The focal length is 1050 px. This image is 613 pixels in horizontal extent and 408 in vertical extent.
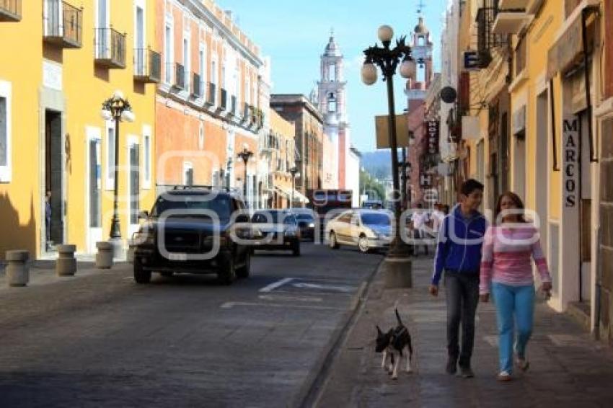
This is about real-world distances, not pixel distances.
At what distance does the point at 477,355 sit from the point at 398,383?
1871 mm

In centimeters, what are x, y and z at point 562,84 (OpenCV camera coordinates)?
(357, -167, 1468)

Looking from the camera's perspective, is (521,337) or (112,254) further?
(112,254)

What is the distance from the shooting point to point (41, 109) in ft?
90.9

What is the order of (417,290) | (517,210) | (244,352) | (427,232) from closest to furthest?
(517,210)
(244,352)
(417,290)
(427,232)

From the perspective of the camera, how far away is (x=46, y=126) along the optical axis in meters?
29.8

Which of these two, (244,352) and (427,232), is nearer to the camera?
(244,352)

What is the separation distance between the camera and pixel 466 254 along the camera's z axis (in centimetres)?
954

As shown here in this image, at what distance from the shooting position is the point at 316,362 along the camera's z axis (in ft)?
35.5

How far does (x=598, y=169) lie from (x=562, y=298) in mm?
3611

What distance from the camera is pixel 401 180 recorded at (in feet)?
190

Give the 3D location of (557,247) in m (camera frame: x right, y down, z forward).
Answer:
(3.75, 0.65, 15.73)

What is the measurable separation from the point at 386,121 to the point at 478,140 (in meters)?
9.89

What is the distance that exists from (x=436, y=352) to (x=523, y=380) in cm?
217

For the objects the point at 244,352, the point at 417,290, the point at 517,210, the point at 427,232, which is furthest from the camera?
the point at 427,232

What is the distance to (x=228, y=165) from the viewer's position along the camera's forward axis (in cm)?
5722

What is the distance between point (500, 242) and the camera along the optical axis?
30.3 feet

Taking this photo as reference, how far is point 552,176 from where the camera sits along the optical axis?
16.1 metres

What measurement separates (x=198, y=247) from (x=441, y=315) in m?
6.16

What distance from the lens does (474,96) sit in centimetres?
3312

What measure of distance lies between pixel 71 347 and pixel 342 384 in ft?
10.8

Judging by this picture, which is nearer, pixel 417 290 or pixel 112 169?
pixel 417 290

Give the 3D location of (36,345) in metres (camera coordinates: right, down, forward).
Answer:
(-2.91, 1.53, 11.33)
